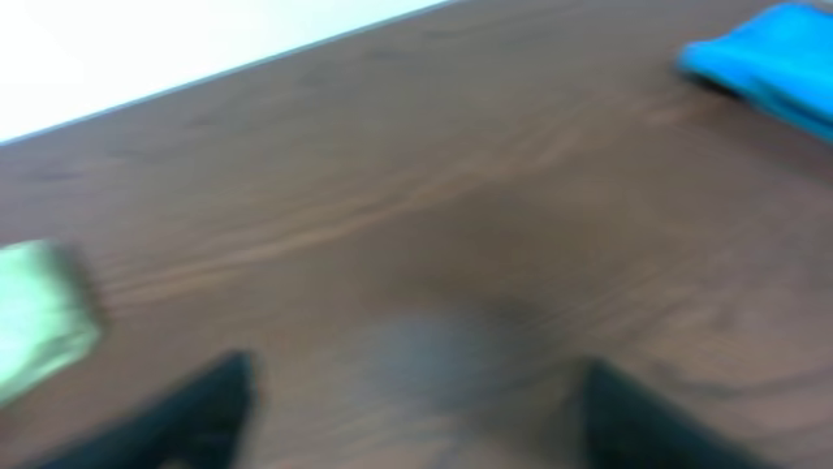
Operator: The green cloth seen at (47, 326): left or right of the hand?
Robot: left
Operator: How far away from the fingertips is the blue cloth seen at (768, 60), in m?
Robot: 0.430 metres
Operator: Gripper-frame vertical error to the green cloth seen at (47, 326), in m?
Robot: 0.130 metres down
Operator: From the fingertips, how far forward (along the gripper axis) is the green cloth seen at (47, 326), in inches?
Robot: 7.5 inches
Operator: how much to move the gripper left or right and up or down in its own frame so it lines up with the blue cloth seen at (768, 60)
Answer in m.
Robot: 0.295 metres right, 0.057 metres up
